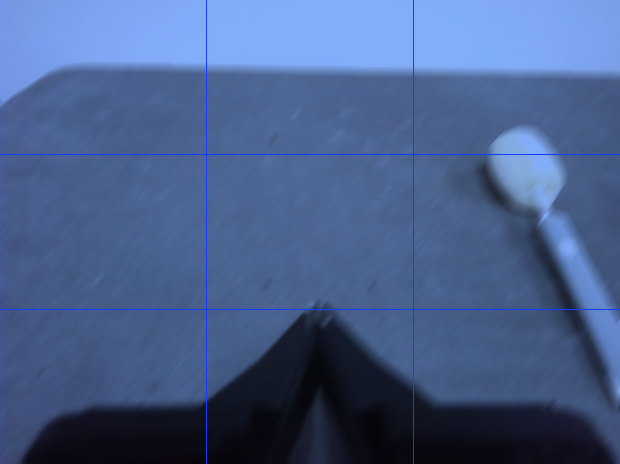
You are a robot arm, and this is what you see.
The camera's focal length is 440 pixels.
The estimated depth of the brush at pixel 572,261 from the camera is 30.7 centimetres.
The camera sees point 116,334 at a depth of 26.1 centimetres.
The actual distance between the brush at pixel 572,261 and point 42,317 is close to 34.9 centimetres.
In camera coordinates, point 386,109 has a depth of 58.9 centimetres.
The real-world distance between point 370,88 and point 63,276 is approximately 49.9 centimetres.
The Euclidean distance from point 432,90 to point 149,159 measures 42.4 centimetres.
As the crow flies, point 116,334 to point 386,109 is 45.1 centimetres.
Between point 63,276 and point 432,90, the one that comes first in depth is point 63,276.
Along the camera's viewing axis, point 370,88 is 65.5 centimetres out.
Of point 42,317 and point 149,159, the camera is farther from point 149,159.
